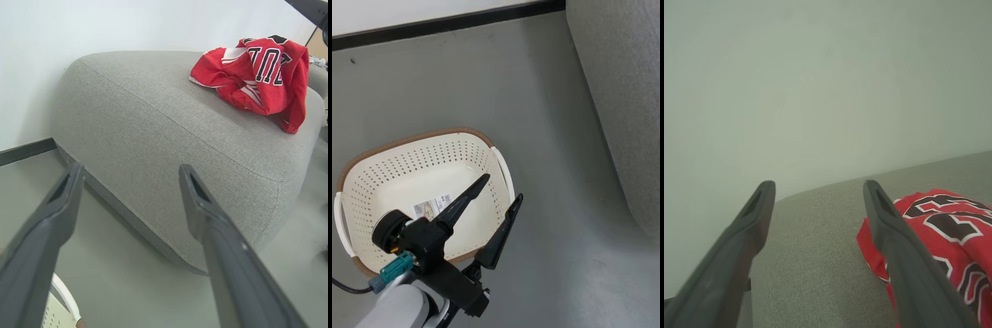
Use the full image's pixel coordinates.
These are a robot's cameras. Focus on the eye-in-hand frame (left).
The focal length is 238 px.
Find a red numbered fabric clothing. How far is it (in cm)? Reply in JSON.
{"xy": [254, 74], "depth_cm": 39.7}
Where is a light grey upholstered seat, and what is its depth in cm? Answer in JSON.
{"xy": [157, 122], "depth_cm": 41.9}
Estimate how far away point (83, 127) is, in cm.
50.8
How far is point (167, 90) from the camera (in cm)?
45.6
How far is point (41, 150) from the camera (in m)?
0.699
